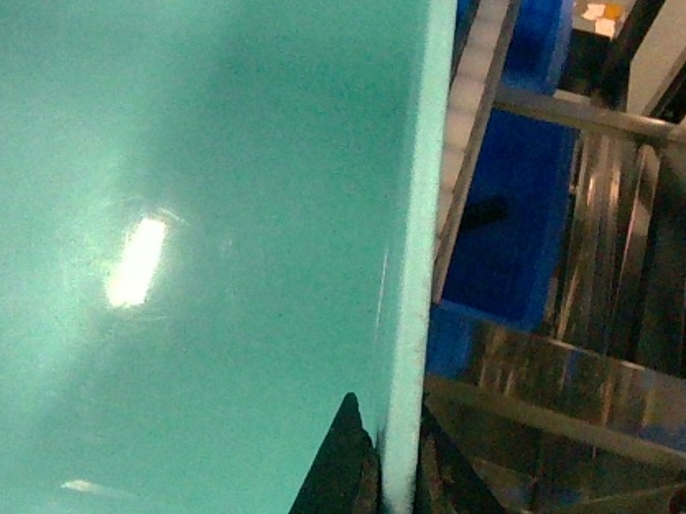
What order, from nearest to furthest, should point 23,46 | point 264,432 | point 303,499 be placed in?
point 303,499 < point 264,432 < point 23,46

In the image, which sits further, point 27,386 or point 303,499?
point 27,386

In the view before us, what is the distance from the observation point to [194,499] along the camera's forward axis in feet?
0.562

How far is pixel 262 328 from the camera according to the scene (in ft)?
0.608

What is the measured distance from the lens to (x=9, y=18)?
0.226m

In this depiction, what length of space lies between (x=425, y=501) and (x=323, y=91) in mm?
153

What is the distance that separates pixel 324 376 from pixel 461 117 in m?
0.327

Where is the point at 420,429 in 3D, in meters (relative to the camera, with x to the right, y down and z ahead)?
(0.010, 0.022, 0.085)

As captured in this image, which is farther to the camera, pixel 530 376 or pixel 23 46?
pixel 530 376

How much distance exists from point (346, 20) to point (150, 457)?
0.472 ft

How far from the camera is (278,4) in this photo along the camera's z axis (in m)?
0.216

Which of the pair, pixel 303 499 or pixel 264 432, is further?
pixel 264 432

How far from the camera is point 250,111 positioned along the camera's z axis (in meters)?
0.207

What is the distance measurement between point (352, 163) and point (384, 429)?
4.79 inches

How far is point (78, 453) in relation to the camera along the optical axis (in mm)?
178

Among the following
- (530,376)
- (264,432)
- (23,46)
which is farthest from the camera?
(530,376)

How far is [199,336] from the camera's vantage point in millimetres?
186

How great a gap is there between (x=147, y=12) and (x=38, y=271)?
0.094m

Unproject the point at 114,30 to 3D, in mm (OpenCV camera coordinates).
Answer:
(-77, -76, 221)

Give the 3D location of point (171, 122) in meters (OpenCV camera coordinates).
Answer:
(-0.054, -0.043, 0.208)

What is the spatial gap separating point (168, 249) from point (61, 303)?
1.38 inches

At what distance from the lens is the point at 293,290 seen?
0.188 m

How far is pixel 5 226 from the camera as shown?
0.665 feet
